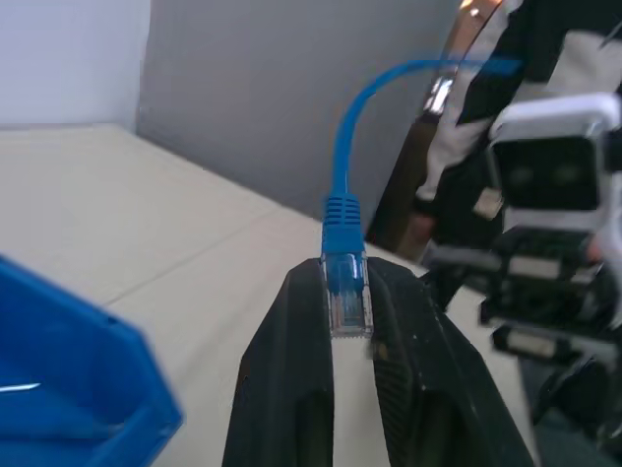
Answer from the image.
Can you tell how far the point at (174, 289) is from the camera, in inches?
15.4 in
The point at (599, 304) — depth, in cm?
15.7 cm
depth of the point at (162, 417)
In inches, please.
7.9 in
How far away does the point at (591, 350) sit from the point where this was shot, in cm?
16.2 cm
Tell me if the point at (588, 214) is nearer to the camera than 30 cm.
yep
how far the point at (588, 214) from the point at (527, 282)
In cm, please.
3.8 cm
